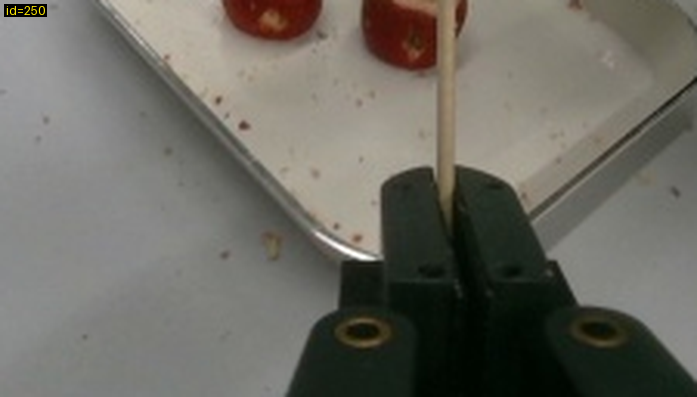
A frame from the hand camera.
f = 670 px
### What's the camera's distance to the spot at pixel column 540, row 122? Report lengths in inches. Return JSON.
{"answer_in": 7.6}

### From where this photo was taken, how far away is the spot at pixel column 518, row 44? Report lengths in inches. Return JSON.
{"answer_in": 8.3}

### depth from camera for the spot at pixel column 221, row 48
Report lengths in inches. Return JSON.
{"answer_in": 7.4}

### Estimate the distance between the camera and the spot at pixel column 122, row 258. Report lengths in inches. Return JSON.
{"answer_in": 5.9}

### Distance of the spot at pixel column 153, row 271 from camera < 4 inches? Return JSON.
{"answer": false}

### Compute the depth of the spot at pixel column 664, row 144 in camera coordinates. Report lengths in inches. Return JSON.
{"answer_in": 7.8}

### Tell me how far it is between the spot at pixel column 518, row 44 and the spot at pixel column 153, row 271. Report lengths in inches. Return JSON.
{"answer_in": 5.2}

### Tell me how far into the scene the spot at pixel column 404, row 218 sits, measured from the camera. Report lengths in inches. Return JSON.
{"answer_in": 3.5}

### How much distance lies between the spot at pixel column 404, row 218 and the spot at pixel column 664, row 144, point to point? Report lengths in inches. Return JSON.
{"answer_in": 5.6}

